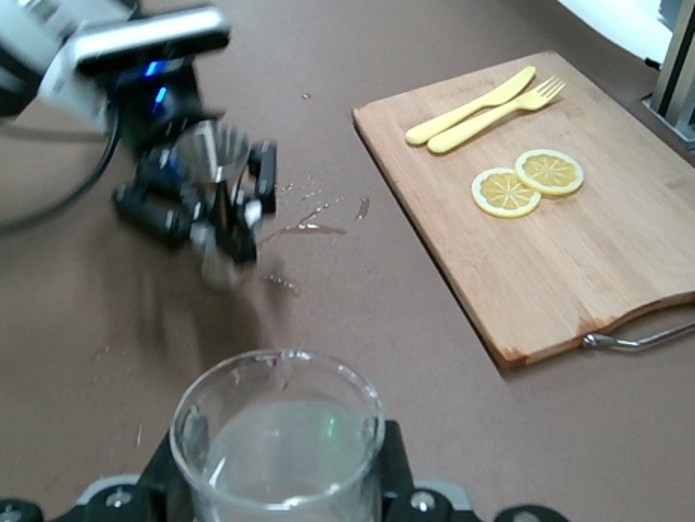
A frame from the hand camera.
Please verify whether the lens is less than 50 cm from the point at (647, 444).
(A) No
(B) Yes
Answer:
(B) Yes
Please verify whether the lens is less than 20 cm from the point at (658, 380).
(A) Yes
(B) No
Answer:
(B) No
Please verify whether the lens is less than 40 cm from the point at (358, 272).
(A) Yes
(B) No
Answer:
(B) No
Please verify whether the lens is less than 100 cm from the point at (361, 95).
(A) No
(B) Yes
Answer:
(B) Yes
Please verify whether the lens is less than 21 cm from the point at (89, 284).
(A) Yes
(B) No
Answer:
(B) No
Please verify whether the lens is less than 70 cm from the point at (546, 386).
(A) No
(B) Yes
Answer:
(B) Yes
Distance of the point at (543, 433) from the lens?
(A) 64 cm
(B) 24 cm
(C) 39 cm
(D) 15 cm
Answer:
(C) 39 cm
